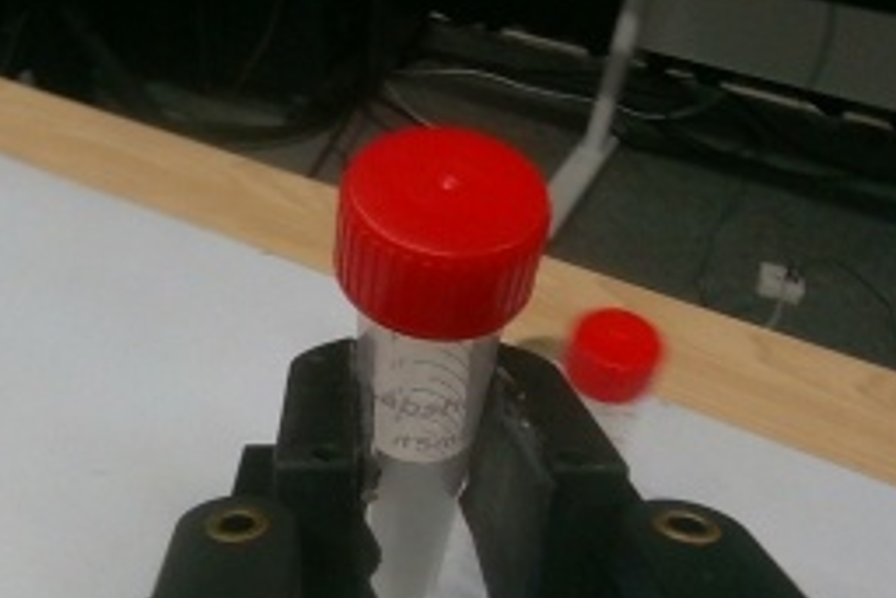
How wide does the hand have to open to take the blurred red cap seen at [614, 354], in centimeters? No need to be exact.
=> 2 centimeters
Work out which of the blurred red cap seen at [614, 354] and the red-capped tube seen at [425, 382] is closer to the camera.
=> the red-capped tube
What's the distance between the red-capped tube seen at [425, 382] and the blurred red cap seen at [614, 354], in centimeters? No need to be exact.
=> 10 centimeters
